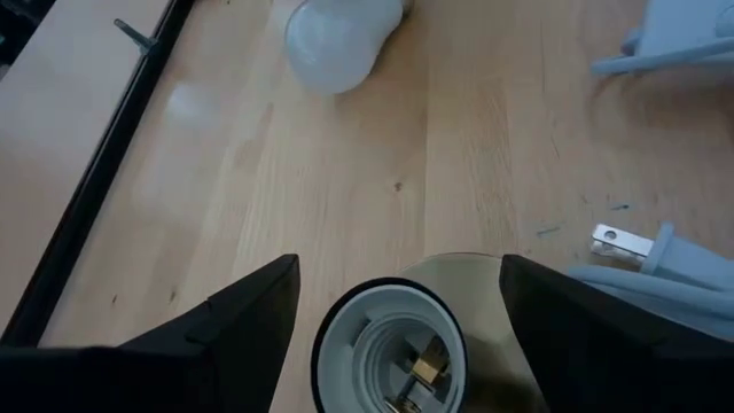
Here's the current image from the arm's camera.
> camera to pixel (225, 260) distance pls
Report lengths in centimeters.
Approximately 24.1 centimeters.
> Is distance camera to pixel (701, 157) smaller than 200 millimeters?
Yep
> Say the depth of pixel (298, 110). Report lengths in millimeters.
274 millimeters, roughly.
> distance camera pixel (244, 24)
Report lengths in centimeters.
Pixel (244, 24) sits about 38.5 centimeters away.
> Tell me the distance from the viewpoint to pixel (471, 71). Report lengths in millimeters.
About 210 millimeters from the camera.
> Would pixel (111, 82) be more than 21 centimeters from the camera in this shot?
Yep
